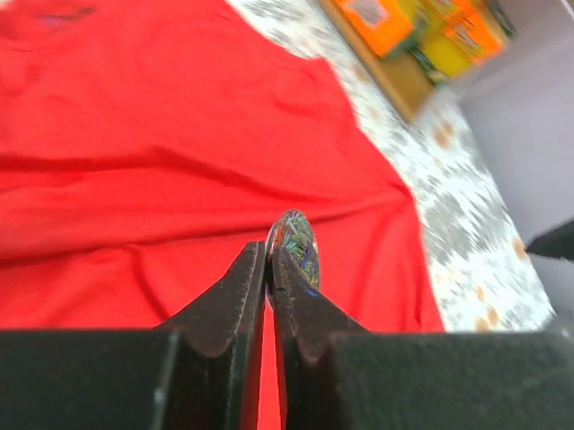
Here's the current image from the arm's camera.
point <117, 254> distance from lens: 13.1 in
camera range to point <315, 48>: 23.1 in
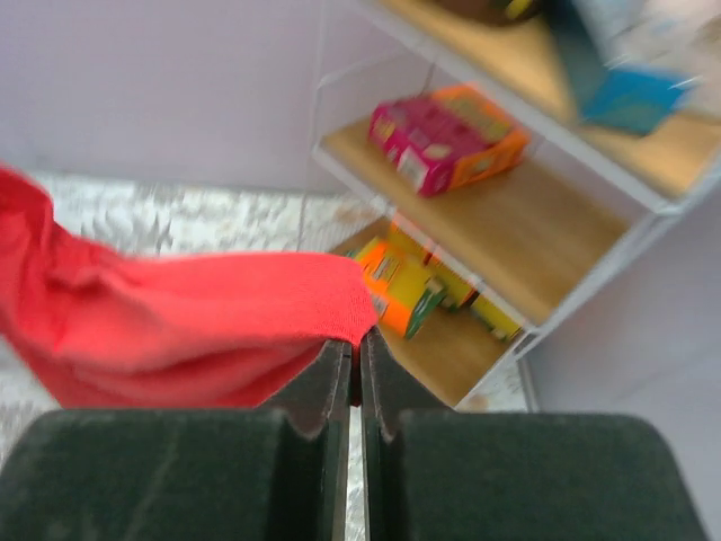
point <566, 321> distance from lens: 23.1 in
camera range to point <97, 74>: 23.4 in
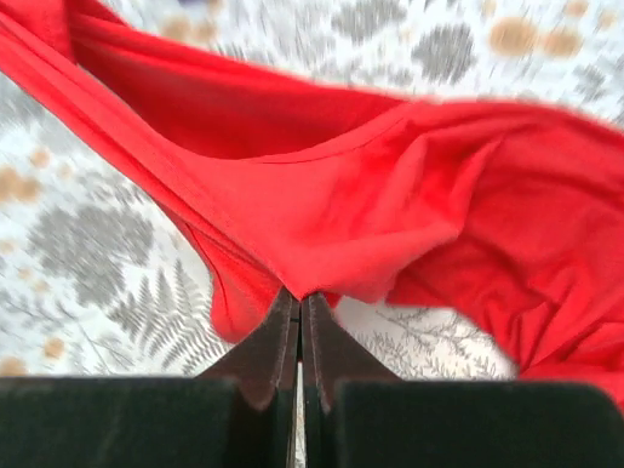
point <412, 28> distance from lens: 18.0 in
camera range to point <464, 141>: 12.4 in
